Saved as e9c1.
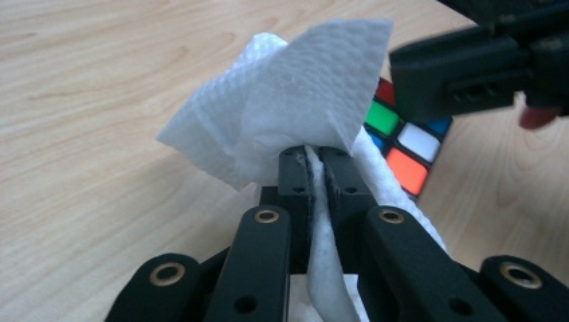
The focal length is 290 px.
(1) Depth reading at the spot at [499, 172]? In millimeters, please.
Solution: 197 millimetres
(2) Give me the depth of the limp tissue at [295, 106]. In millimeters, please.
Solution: 84 millimetres
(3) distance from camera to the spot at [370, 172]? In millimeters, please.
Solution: 83 millimetres
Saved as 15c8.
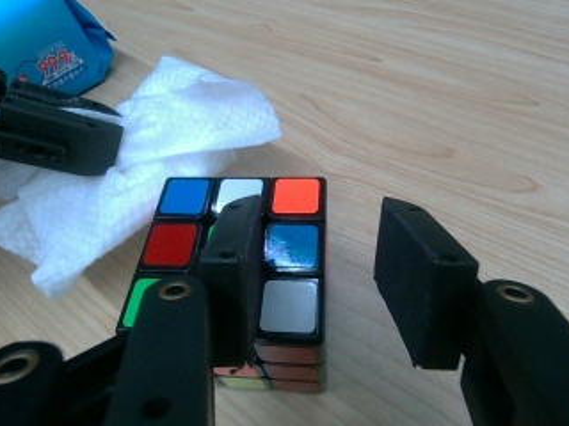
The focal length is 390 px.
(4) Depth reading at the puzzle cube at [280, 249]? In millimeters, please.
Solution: 97 millimetres
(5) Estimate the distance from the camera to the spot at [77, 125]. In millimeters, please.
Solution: 137 millimetres
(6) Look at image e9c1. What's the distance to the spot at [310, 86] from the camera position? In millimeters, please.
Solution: 80 millimetres
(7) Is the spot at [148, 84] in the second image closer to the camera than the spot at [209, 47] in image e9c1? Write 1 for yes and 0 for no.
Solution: 1
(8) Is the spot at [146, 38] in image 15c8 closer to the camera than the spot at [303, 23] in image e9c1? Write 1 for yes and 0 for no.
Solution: 0
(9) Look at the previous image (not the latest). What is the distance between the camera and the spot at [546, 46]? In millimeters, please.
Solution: 88 millimetres
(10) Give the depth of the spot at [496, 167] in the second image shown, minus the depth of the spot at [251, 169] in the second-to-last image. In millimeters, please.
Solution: 95 millimetres
